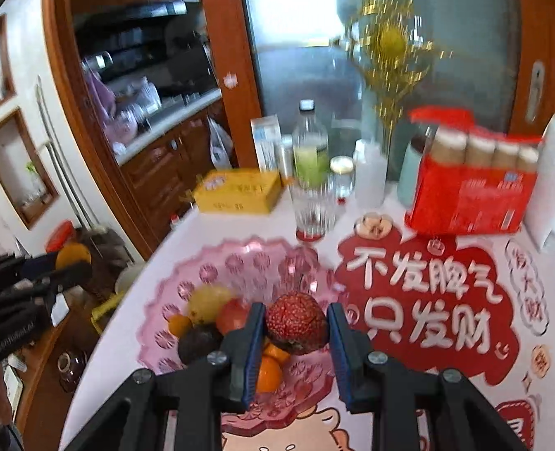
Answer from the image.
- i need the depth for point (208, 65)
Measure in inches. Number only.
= 65.6
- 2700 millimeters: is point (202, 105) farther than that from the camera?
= no
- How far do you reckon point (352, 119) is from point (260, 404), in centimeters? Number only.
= 56.8
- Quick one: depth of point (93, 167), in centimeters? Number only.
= 89.0
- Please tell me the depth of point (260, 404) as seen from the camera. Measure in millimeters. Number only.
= 226
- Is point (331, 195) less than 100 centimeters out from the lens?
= yes
